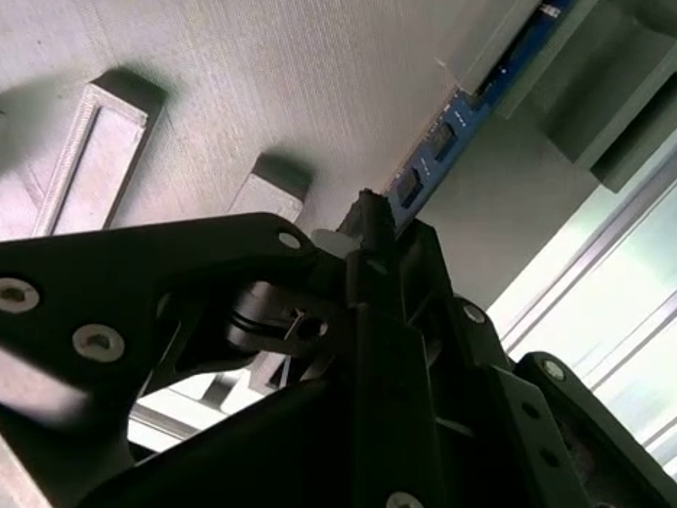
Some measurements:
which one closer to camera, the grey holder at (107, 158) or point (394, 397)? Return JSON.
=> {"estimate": "point (394, 397)"}
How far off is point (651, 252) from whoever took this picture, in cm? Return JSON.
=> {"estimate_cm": 18.5}
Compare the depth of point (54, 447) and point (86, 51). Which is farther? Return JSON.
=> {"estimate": "point (86, 51)"}
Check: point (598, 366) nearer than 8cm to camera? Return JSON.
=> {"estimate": false}
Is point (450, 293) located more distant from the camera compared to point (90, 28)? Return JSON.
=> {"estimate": false}
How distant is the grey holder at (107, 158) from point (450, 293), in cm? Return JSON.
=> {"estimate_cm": 10.1}
